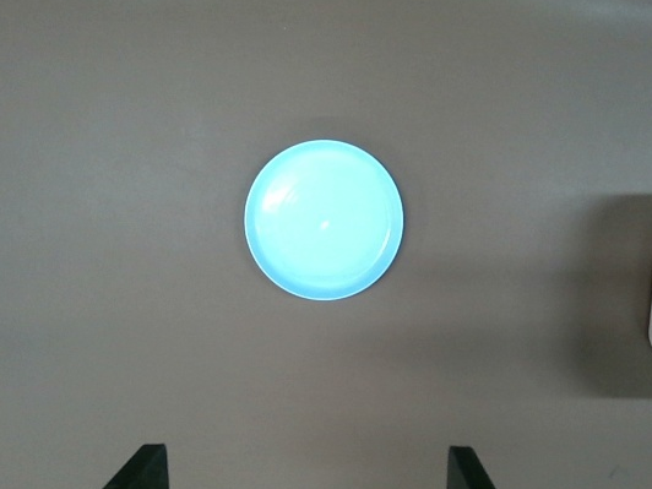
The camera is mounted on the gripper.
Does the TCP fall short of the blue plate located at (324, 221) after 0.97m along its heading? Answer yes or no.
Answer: No.
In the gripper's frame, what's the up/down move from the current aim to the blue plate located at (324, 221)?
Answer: Up: 0.112m.
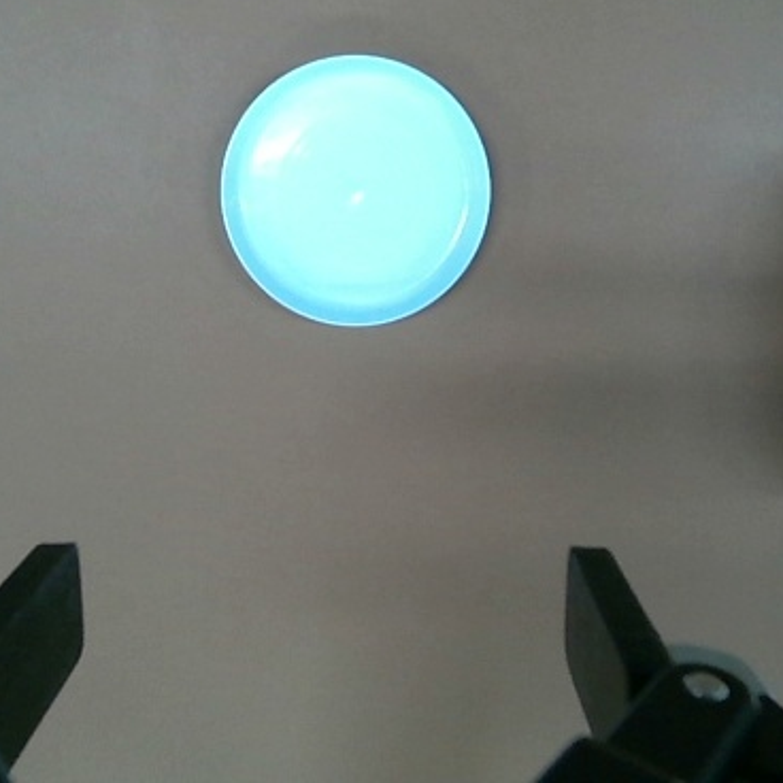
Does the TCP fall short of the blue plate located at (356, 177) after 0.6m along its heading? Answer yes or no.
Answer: No.
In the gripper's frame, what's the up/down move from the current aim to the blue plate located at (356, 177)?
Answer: Up: 0.098m.
